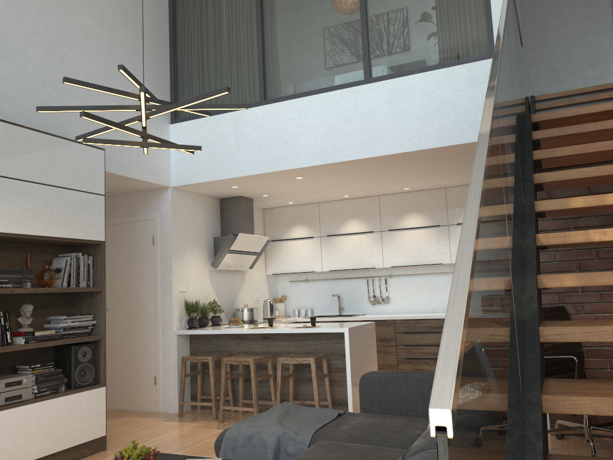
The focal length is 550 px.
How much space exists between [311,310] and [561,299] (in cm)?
396

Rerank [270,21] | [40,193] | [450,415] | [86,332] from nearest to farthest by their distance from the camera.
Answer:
[450,415] < [40,193] < [86,332] < [270,21]

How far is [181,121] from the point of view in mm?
6086

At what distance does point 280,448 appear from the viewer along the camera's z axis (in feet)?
10.1

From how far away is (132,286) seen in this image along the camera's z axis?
6.16 metres

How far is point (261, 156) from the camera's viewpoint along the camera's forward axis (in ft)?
18.4

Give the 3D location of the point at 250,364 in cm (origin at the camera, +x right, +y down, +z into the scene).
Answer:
(-51, 124, 514)

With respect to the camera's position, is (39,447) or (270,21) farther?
(270,21)

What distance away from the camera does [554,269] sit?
4.39 meters

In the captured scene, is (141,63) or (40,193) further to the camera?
(141,63)

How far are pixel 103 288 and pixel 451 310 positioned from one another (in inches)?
169

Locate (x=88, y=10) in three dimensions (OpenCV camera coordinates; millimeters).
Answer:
(-2036, -2053, 5173)

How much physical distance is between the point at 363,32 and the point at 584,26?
4.79 meters

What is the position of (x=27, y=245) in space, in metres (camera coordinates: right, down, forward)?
(-2.19, 0.12, 4.34)

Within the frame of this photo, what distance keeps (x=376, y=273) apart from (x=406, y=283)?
426 millimetres

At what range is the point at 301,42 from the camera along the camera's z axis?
5.57 metres

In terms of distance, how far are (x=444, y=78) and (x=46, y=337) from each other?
3869 mm

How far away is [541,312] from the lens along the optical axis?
7.24 ft

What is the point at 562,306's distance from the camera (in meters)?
4.30

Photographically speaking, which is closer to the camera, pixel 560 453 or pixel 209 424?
pixel 560 453

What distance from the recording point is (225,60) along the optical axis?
5.94 m

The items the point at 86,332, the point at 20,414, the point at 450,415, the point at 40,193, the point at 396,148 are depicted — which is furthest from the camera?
the point at 396,148

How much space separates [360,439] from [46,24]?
4194 mm
